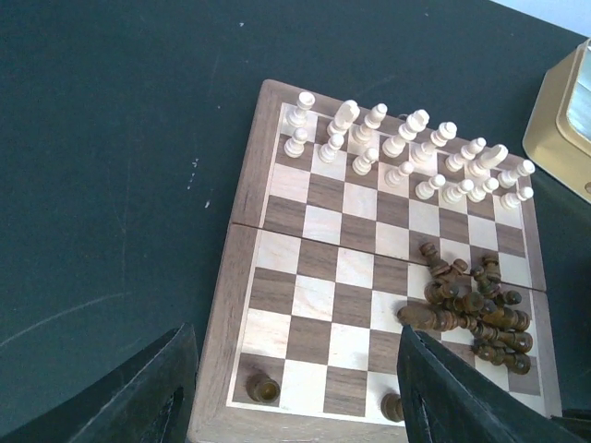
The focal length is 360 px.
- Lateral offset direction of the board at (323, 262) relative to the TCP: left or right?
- right
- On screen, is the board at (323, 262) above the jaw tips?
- yes
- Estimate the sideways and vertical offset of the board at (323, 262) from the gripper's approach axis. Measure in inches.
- right: 0.7 in, down: 2.9 in
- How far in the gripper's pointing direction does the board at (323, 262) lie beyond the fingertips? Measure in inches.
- 6.5 in
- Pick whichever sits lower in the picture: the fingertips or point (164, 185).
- the fingertips
